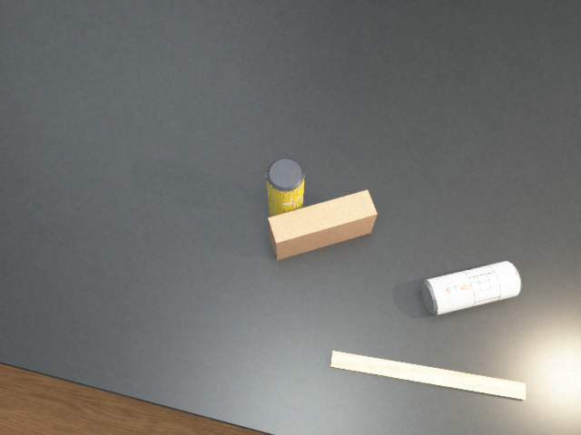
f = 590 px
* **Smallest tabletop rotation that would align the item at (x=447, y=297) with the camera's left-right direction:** 13 degrees
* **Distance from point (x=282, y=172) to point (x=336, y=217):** 4.2in
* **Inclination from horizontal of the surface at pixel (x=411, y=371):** 0 degrees
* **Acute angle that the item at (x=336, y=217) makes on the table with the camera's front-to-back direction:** 72 degrees
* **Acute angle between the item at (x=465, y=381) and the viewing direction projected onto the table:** 81 degrees
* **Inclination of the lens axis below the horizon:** 67 degrees
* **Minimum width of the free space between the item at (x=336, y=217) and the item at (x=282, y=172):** 0.3in
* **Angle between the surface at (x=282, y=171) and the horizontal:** 0 degrees
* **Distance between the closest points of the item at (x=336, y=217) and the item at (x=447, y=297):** 4.4in
